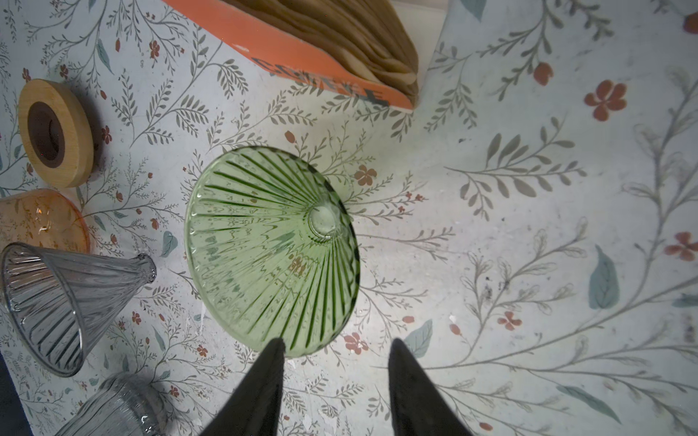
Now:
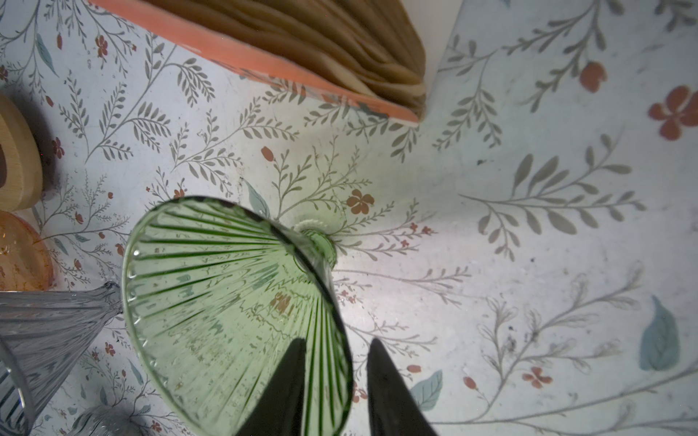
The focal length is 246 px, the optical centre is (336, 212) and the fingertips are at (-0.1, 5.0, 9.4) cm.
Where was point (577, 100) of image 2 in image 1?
[532, 91]
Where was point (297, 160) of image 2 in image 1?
[314, 141]
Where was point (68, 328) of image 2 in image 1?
[112, 285]
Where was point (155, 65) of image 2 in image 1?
[199, 65]
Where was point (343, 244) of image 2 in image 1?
[350, 211]
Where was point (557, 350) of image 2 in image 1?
[525, 295]
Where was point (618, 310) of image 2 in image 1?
[570, 258]
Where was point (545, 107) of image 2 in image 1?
[509, 96]
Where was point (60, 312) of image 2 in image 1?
[108, 271]
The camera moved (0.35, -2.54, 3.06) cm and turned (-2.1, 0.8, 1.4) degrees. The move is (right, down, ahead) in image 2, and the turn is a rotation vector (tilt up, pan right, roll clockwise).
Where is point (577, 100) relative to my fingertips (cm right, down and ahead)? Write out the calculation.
In image 1: (532, 91)
Lens distortion: small
Without the rotation = (532, 91) rotated by (2.1, -0.8, -1.4) degrees = (527, 76)
Shift in x = 527 - 577 = -50 px
Pixels from centre = 527 - 336 = 191 px
Depth = (focal length * move right - pixels from centre * move ahead) / shift = (246 * 0.35 - 191 * 3.06) / (-50) = (86.1 - 584.46) / (-50) = -498.36 / (-50) = 10.0 cm
Right of the camera: about 9.8 cm
Down from the camera: about -4.3 cm
Offset = (right, down, depth) - fingertips = (9.8, -4.3, 10.0) - (-0.1, 5.0, 9.4) = (9.9, -9.3, 0.6) cm
Between the fingers? no
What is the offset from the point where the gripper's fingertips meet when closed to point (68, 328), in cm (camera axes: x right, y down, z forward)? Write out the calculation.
In image 1: (112, 285)
Lens distortion: small
Without the rotation = (112, 285) rotated by (2.1, -0.8, -1.4) degrees = (110, 282)
Shift in y = 282 - 328 = -46 px
Pixels from centre = 282 - 212 = 70 px
Depth = (focal length * move down - pixels from centre * move ahead) / shift = (246 * (-2.54) - 70 * 3.06) / (-46) = (-624.84 - 214.2) / (-46) = -839.04 / (-46) = 18.2 cm
Right of the camera: about -20.0 cm
Down from the camera: about 8.1 cm
Offset = (right, down, depth) - fingertips = (-20.0, 8.1, 18.2) - (-0.1, 5.0, 9.4) = (-19.9, 3.1, 8.8) cm
Between the fingers? no
